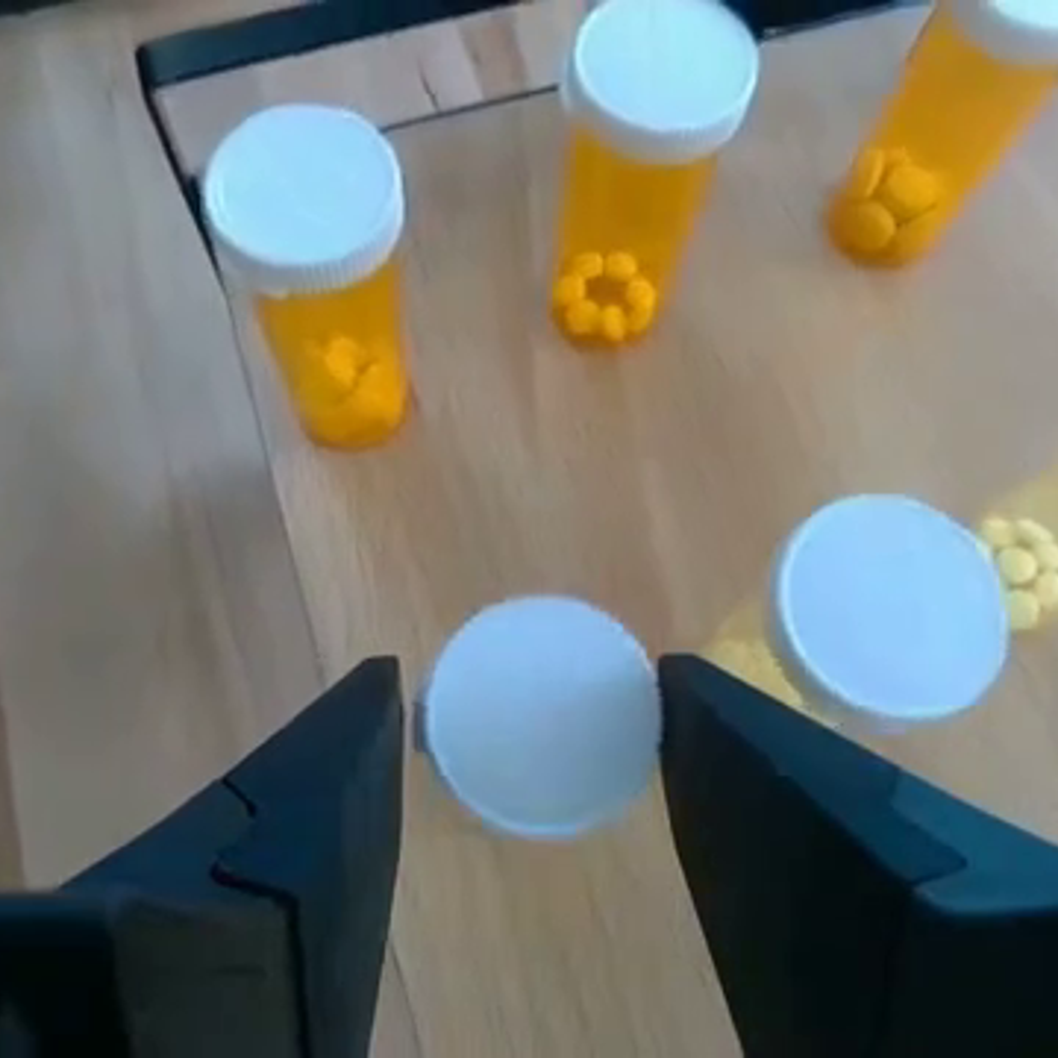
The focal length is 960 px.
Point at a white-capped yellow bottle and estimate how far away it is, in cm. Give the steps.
Pixel: (542, 715)
Edges: (539, 598), (539, 839)
Apparent size = 839 − 598 = 241 px
True size ≈ 2.6 cm
Distance from the camera = focal length × true size / apparent size = 960 × 2.6 / 241 = 10.4 cm
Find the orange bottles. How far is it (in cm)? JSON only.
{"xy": [312, 304], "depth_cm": 13.1}
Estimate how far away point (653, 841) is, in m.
0.156
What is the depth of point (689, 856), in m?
0.095
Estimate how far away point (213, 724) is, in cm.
30.6
